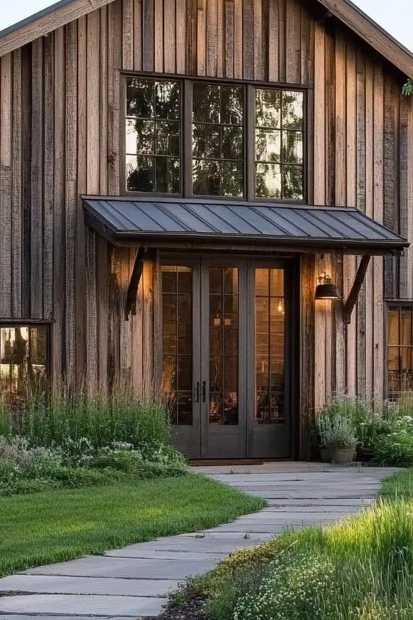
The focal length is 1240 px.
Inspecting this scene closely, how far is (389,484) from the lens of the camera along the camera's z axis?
1058 cm

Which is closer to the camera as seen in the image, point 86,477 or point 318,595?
point 318,595

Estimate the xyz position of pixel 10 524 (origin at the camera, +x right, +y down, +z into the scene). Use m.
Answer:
(-1.35, 1.47, 8.55)

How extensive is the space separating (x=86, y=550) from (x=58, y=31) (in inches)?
316

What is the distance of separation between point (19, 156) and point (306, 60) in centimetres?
398

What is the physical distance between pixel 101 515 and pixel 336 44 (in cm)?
863

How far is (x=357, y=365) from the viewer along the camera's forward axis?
1533cm

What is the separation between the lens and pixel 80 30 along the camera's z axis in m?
14.1

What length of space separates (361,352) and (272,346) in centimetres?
123

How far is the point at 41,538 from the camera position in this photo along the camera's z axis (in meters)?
7.86

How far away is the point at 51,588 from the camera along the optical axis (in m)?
6.34

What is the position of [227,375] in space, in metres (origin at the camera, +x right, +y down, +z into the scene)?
(0.25, 0.77, 14.52)

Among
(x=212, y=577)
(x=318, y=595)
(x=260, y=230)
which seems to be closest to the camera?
(x=318, y=595)

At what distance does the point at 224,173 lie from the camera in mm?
14867

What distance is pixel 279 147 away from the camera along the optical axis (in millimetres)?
15192

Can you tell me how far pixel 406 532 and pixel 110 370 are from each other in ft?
27.9

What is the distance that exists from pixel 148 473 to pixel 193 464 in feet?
7.70

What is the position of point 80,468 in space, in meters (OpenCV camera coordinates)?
(-1.17, 1.48, 11.61)

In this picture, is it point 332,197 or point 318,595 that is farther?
point 332,197

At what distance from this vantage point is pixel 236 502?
9.73 meters

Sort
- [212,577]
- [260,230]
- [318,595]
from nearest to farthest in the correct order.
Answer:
1. [318,595]
2. [212,577]
3. [260,230]

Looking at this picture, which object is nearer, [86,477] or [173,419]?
[86,477]

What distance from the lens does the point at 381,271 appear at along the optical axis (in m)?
15.6
